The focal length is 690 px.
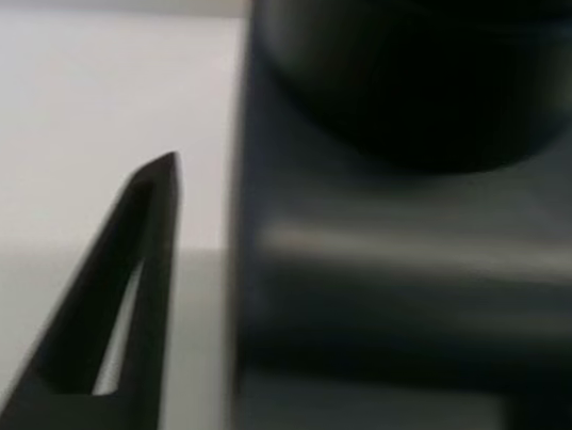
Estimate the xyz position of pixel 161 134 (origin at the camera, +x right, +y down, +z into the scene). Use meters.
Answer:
(-0.037, -0.024, 0.201)

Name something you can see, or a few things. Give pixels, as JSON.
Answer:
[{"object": "bottle", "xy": [425, 166]}]

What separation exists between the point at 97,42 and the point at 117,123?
0.04 m

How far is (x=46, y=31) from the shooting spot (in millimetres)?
217

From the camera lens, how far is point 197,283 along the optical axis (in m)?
0.18

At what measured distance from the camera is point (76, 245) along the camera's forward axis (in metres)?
0.18

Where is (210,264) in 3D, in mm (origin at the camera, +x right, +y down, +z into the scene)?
(-20, 13, 181)

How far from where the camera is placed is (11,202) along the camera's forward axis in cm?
18.3

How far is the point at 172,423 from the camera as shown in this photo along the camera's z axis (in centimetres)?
15.7

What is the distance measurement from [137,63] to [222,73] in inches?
1.06

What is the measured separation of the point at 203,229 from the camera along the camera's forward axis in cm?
18.6

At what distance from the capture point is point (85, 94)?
0.674ft

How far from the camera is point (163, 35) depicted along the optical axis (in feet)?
0.73
